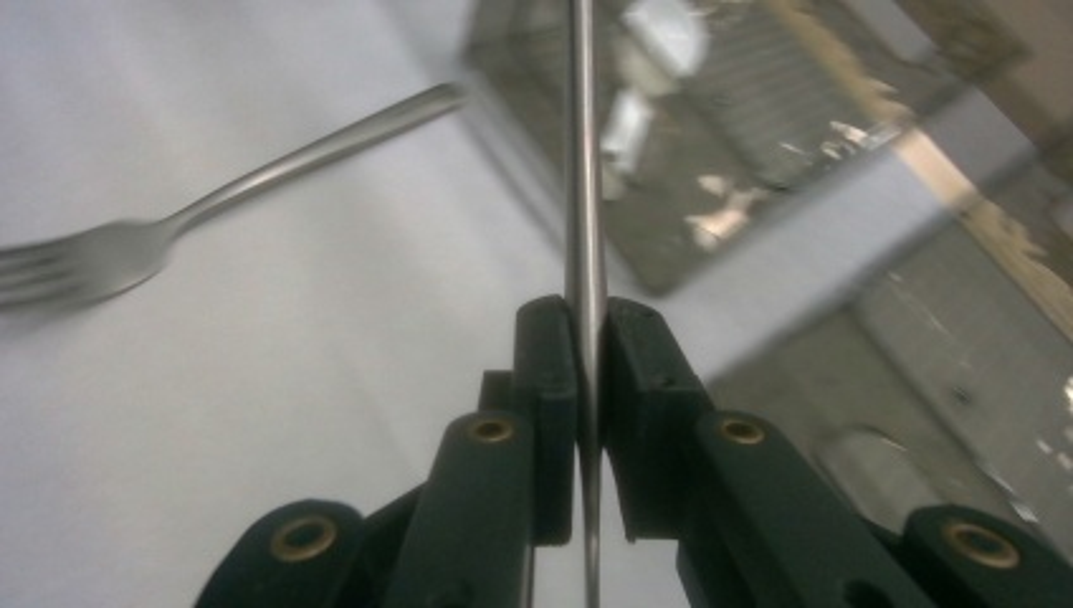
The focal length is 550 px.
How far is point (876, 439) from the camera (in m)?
0.16
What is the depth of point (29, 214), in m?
0.17
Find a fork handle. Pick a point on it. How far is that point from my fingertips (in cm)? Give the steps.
Where the fingertips would meet: at (579, 336), depth: about 11.2 cm
Fork handle: at (431, 105), depth: about 23.2 cm
Ahead = object depth - fingertip depth = 23.2 - 11.2 = 12.0 cm
Right of the fingertips: about -5.3 cm
Down from the fingertips: about -9.1 cm
Straight-line distance = sqrt(ahead^2 + right^2 + down^2) = sqrt(12.0^2 + (-5.3)^2 + (-9.1)^2) = 16.0 cm
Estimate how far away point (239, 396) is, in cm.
16.2
